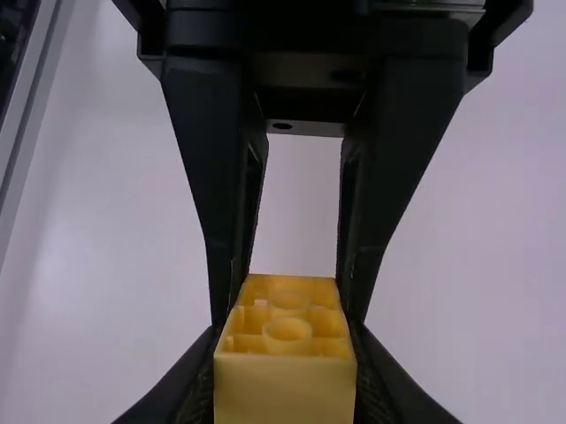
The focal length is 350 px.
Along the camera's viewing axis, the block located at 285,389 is 0.076 metres out.
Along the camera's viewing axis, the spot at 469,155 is 0.330 metres out.
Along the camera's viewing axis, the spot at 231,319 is 0.091 metres out.
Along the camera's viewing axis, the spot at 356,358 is 0.079 metres out.
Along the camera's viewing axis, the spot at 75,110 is 0.366 metres out.
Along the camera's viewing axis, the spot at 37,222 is 0.328 metres out.
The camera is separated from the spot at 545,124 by 0.336 metres.
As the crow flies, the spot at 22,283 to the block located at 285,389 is 0.334 metres.
